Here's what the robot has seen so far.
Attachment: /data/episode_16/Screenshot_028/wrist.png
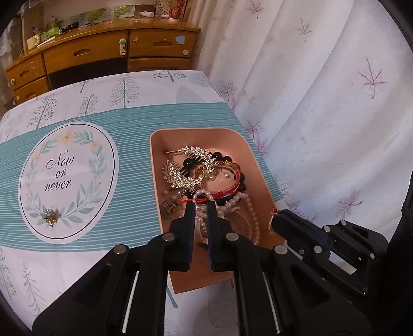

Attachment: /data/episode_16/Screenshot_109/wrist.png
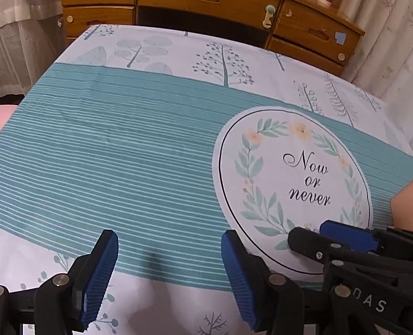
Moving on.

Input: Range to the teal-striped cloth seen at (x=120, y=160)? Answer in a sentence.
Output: The camera sees the teal-striped cloth seen at (x=120, y=160) at a depth of 19.7 cm.
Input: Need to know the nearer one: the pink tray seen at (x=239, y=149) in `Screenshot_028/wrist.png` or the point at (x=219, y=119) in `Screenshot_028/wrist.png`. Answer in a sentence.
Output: Weighing the pink tray seen at (x=239, y=149) in `Screenshot_028/wrist.png` against the point at (x=219, y=119) in `Screenshot_028/wrist.png` for camera distance, the nearer is the pink tray seen at (x=239, y=149) in `Screenshot_028/wrist.png`.
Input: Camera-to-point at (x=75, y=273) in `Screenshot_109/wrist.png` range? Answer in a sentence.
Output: From where the picture was taken, the point at (x=75, y=273) in `Screenshot_109/wrist.png` is about 7.4 cm away.
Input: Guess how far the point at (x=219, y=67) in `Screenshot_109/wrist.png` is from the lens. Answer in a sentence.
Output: The point at (x=219, y=67) in `Screenshot_109/wrist.png` sits 31.1 cm from the camera.
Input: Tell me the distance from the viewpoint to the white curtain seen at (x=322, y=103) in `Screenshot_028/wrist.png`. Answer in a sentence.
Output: From where the picture was taken, the white curtain seen at (x=322, y=103) in `Screenshot_028/wrist.png` is about 22.5 cm away.
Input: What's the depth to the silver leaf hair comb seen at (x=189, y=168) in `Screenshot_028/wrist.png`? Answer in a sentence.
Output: From the lens, the silver leaf hair comb seen at (x=189, y=168) in `Screenshot_028/wrist.png` is about 21.2 cm away.
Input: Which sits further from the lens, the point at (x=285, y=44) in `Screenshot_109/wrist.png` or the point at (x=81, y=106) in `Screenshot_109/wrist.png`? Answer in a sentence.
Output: Of the point at (x=81, y=106) in `Screenshot_109/wrist.png` and the point at (x=285, y=44) in `Screenshot_109/wrist.png`, the one sitting further away is the point at (x=285, y=44) in `Screenshot_109/wrist.png`.
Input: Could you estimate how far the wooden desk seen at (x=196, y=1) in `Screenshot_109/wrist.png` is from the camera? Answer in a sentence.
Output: The wooden desk seen at (x=196, y=1) in `Screenshot_109/wrist.png` has a depth from the camera of 67.4 cm.
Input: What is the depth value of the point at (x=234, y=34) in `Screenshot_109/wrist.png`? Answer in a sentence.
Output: The photo places the point at (x=234, y=34) in `Screenshot_109/wrist.png` at a depth of 76.8 cm.
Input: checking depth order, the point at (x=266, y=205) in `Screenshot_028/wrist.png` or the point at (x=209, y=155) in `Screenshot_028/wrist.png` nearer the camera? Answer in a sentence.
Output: Between the point at (x=266, y=205) in `Screenshot_028/wrist.png` and the point at (x=209, y=155) in `Screenshot_028/wrist.png`, the one closer to the camera is the point at (x=266, y=205) in `Screenshot_028/wrist.png`.
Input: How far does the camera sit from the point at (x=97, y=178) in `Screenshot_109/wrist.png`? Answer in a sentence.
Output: The point at (x=97, y=178) in `Screenshot_109/wrist.png` sits 18.2 cm from the camera.
